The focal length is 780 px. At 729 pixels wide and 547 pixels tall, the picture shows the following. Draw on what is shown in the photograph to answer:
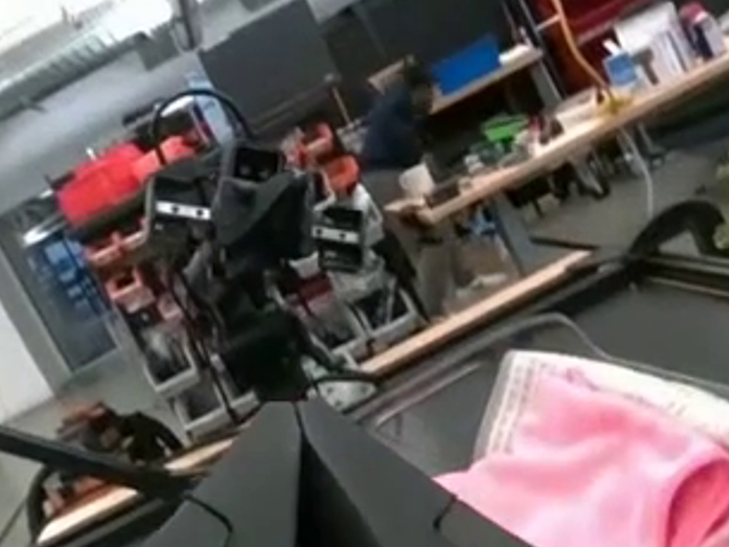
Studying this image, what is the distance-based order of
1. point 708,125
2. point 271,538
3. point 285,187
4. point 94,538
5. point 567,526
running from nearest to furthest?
point 271,538 → point 567,526 → point 285,187 → point 94,538 → point 708,125

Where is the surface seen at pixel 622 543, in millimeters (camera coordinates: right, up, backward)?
(98, -106, -321)

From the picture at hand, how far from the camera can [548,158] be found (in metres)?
2.505

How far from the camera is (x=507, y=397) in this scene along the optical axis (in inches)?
17.39

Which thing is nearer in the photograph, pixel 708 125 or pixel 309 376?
pixel 309 376

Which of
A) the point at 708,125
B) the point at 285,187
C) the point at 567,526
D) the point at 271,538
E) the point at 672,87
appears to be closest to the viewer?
the point at 271,538

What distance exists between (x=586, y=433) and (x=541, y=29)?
4.745 metres

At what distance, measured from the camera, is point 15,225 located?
4.600m

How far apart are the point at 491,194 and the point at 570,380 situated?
2.142m

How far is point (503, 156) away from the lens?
8.964 feet

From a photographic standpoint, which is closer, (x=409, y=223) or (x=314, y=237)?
(x=314, y=237)

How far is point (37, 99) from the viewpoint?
4.613 meters

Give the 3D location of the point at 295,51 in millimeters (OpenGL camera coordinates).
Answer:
(-273, 842, -2978)

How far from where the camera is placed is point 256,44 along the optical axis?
2957 millimetres

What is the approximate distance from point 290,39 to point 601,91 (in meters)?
1.110

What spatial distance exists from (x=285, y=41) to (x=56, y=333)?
2.644m

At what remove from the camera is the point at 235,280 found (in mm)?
675

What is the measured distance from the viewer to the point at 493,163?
8.907 ft

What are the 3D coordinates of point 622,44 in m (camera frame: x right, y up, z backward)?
(0.787, 0.717, -2.644)

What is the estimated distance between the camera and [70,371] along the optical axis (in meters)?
4.666

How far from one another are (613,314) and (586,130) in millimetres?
1884

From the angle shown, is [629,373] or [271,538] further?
[629,373]
